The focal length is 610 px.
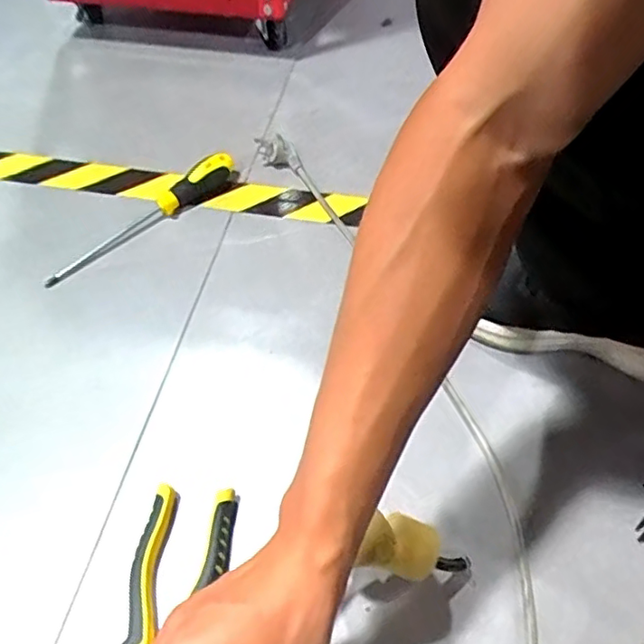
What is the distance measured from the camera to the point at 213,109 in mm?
870

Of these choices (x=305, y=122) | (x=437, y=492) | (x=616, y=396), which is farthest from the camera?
(x=305, y=122)

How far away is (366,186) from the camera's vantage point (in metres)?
0.718

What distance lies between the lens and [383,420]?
280 millimetres

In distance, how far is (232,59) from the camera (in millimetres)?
859

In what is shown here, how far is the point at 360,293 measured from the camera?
0.275 metres

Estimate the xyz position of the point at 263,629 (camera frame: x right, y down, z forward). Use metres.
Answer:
(-0.026, 0.137, 0.269)

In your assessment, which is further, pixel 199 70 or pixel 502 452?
pixel 199 70

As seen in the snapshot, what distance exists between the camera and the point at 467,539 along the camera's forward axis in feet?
1.584

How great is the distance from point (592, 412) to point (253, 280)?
1.145 feet

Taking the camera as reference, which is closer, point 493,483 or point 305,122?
point 493,483

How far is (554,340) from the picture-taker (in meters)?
0.550

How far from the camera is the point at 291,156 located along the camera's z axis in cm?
72.5

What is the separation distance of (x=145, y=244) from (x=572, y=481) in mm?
485

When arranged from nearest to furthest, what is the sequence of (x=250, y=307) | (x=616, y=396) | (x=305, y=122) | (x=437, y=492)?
(x=437, y=492)
(x=616, y=396)
(x=250, y=307)
(x=305, y=122)

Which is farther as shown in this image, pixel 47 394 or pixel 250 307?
pixel 250 307

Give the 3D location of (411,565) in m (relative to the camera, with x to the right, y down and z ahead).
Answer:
(0.062, 0.167, 0.414)

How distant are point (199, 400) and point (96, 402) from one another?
9.8cm

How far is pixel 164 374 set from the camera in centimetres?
59.2

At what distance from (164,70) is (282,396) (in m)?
0.528

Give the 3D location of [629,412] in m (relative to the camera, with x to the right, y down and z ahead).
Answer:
(0.273, 0.081, 0.537)

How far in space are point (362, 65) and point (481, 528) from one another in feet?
2.151

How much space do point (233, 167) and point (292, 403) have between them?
31.1 centimetres
